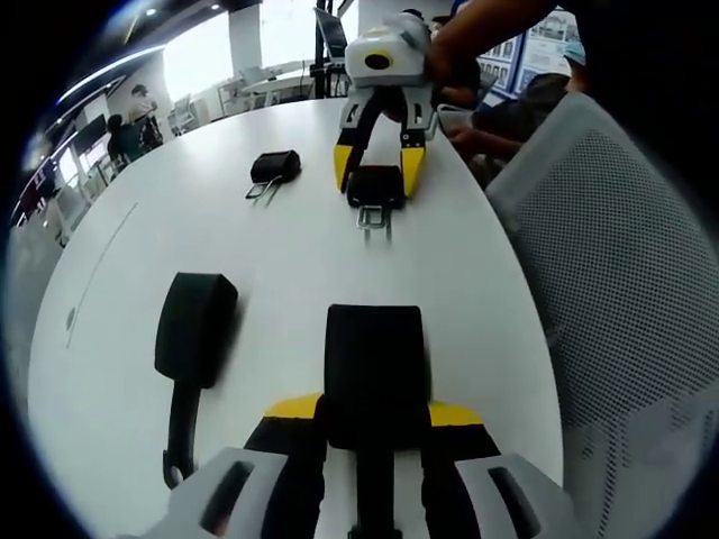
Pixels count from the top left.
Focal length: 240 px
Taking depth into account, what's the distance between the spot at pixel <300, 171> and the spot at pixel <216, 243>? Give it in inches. ~5.2 inches
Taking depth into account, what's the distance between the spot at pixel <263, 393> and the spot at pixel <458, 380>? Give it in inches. ~4.7 inches
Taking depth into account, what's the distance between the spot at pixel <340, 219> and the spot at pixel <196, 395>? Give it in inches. ~7.2 inches
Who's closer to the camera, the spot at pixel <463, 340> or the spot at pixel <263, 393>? the spot at pixel <263, 393>
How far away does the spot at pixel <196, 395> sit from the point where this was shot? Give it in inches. ~4.4 inches
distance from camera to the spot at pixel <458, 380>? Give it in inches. ~5.2 inches
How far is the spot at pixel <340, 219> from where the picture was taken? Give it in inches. ~8.0 inches
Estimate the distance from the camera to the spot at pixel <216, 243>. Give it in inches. ~7.4 inches
